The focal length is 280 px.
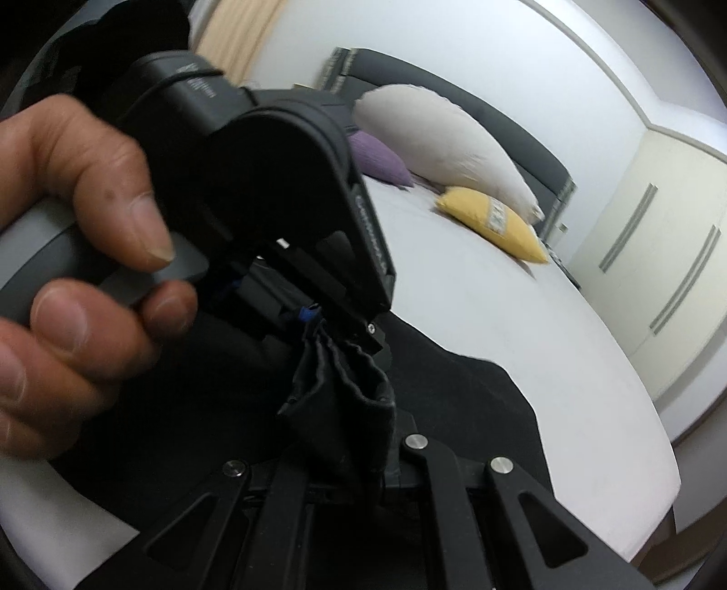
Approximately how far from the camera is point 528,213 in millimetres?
1040

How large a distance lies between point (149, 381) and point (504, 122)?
2.119 metres

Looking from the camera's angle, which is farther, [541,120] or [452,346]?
[541,120]

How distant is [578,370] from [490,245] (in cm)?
49.2

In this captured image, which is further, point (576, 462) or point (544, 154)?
point (544, 154)

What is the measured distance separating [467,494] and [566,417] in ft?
1.255

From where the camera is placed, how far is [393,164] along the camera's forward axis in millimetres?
825

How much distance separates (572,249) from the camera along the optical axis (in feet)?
6.744

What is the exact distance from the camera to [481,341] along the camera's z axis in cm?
36.0

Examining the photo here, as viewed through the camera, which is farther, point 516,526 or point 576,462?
point 576,462

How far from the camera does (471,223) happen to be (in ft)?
2.631

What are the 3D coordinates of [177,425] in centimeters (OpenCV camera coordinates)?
(-11.8, 7.1, 13.9)

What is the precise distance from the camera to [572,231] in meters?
1.952

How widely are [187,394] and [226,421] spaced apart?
0.109ft

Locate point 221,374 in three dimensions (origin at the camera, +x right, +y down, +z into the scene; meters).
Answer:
(-0.100, 0.042, 0.177)

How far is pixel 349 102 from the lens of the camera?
139.1 cm

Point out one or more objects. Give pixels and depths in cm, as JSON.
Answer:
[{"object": "purple pillow", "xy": [376, 159], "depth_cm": 80.1}, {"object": "yellow pillow", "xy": [495, 223], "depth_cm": 78.4}, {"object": "white pillow", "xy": [445, 135], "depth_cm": 102.5}]

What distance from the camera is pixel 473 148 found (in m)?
1.021
